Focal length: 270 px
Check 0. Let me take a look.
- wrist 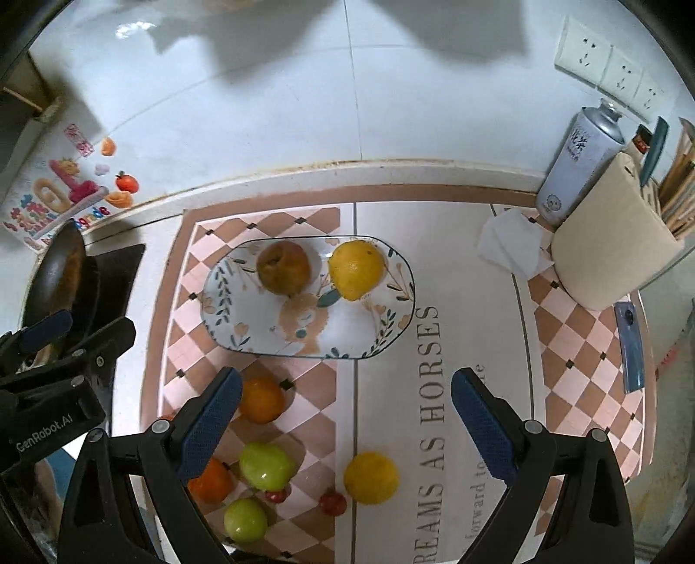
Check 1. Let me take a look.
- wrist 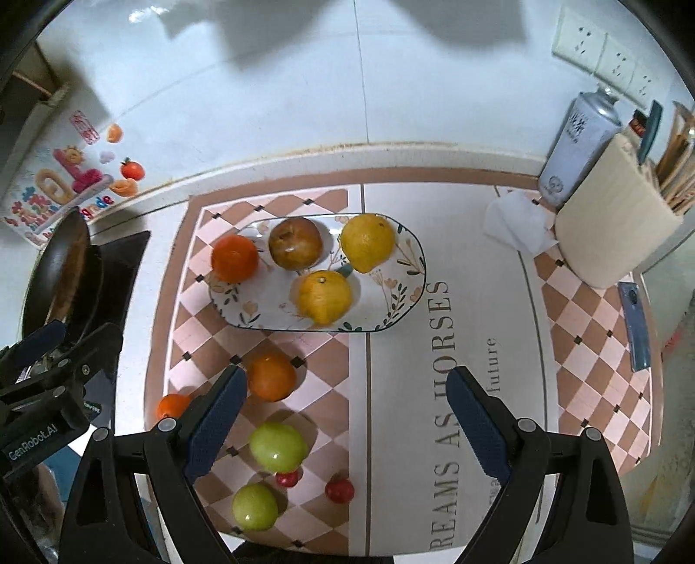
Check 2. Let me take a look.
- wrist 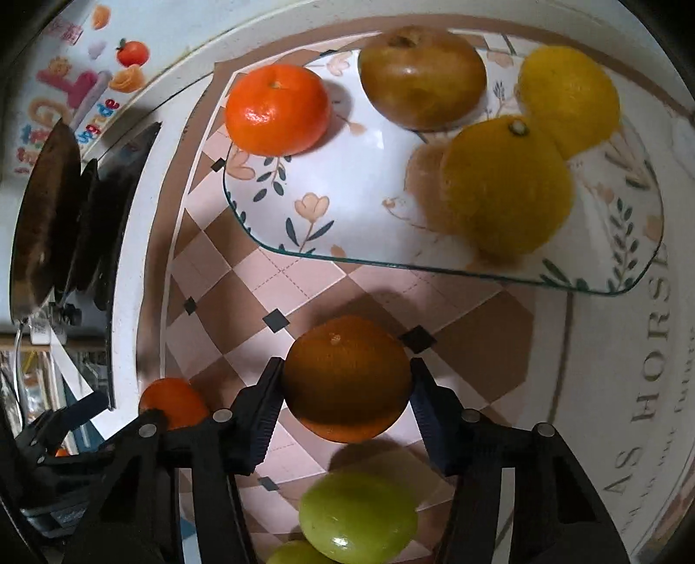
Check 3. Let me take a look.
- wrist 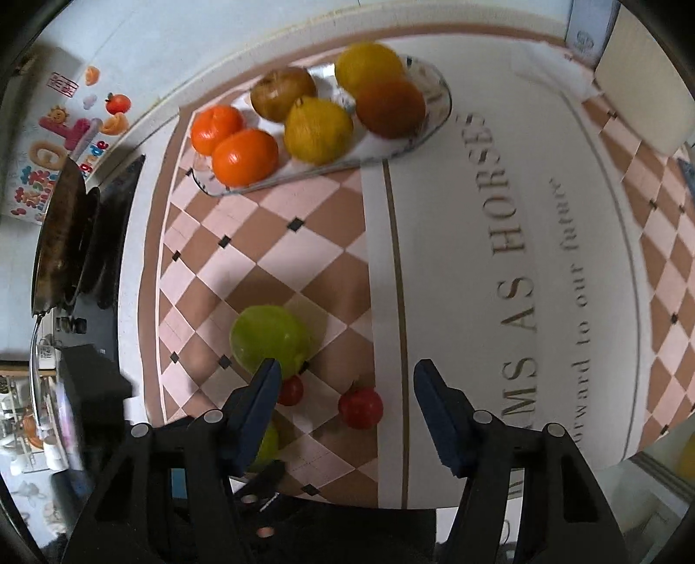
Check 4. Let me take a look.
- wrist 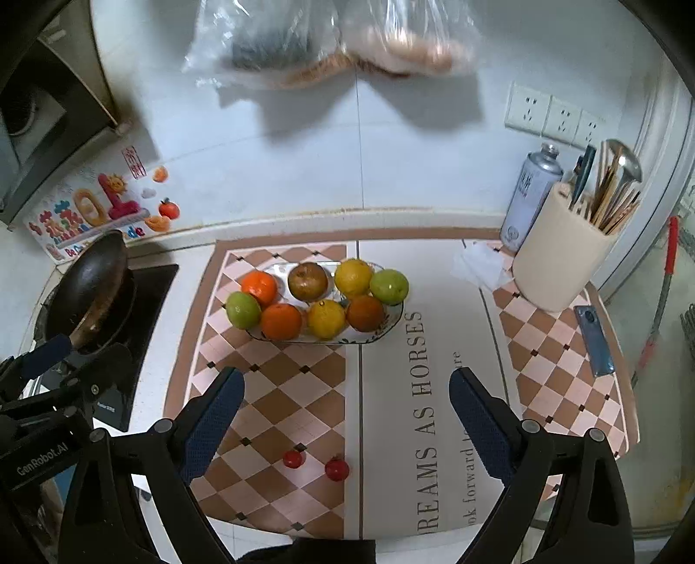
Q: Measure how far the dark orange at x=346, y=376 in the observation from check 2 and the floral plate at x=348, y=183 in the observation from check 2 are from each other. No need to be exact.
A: 4 inches
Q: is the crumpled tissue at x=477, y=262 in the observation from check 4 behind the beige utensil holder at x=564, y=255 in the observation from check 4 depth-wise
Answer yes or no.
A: yes
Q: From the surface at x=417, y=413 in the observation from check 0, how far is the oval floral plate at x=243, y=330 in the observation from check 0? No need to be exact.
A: 9 inches
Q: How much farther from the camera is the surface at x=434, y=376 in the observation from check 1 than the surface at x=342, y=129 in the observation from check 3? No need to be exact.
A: 4 inches
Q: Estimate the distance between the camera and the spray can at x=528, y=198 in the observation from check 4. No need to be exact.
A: 16 inches
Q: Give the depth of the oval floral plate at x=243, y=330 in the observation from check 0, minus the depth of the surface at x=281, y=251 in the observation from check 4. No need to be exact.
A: -9 inches
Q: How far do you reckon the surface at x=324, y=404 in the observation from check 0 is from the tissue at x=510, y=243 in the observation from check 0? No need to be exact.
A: 13 inches
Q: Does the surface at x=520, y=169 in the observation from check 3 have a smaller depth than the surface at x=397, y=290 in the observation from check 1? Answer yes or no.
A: yes
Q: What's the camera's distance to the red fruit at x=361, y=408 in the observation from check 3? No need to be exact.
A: 7 inches
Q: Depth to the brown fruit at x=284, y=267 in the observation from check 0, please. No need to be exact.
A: 12 inches
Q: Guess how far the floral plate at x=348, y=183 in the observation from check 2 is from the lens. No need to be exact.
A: 6 inches
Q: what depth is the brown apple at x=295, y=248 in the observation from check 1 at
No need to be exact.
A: 12 inches
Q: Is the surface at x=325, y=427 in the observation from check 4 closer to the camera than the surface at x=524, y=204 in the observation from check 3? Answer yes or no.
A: no
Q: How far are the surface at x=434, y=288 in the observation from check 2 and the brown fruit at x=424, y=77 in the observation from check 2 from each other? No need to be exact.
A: 4 inches
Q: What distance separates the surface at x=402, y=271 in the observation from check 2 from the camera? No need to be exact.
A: 5 inches
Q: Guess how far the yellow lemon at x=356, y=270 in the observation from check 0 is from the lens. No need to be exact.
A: 11 inches
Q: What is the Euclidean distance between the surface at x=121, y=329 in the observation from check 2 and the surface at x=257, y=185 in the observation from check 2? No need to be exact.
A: 10 inches
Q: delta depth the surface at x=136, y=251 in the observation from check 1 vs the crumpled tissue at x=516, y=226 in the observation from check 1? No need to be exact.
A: 3 inches
